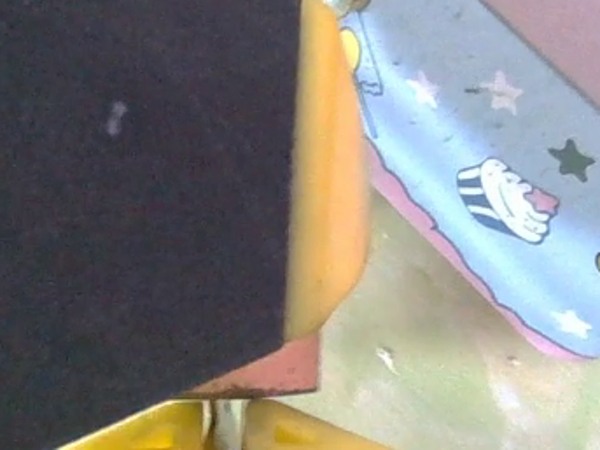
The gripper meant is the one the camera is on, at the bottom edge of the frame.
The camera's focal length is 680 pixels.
If the gripper were to line up with the pastel blue cartoon-printed tin seen at (569, 228), would it shift left or right? Right
What forward advance puts the fingertips level with the pastel blue cartoon-printed tin seen at (569, 228)? 3 cm
